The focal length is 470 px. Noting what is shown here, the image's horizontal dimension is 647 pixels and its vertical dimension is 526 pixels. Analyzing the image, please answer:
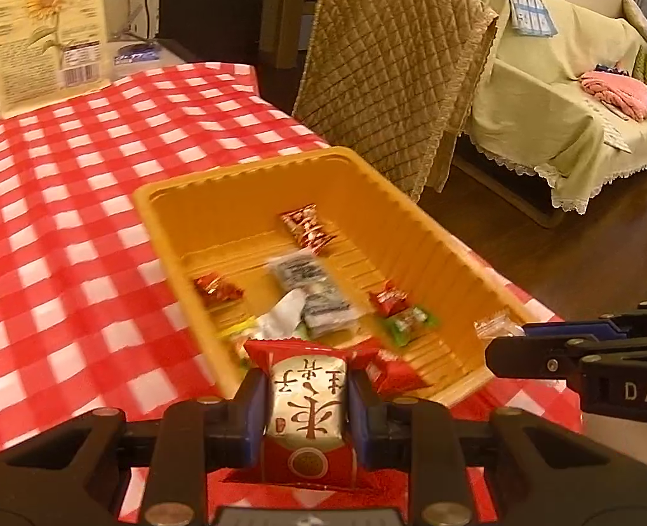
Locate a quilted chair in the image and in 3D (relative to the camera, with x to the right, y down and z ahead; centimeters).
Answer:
(385, 66), at (13.5, -42.2, 95.4)

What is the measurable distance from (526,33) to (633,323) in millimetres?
2135

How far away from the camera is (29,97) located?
58.9 cm

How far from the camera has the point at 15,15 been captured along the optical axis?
1.728ft

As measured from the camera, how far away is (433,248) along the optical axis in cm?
37.8

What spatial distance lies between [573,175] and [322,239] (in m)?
1.676

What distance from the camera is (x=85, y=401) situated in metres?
0.288

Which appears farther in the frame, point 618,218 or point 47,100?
point 618,218

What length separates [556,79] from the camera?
234.0 cm

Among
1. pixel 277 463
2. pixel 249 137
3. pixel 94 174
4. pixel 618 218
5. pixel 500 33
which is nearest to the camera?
pixel 277 463

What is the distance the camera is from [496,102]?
6.249 ft

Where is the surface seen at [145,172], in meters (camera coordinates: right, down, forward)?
(-0.202, -0.103, 0.506)

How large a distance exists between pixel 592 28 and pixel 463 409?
3088 millimetres

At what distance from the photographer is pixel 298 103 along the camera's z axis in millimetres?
1148

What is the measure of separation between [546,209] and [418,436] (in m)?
2.119

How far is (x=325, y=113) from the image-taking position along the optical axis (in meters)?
1.109

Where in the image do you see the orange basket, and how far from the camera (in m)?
(439, 250), 0.373 m

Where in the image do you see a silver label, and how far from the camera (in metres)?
(307, 403), 0.131 metres

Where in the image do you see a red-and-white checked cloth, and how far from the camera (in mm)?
(4, 256), 374 mm

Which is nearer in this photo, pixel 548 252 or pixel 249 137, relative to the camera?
pixel 249 137

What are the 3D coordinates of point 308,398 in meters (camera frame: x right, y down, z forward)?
(-0.004, 0.039, 0.131)

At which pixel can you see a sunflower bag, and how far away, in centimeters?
(46,21), 56.3 centimeters
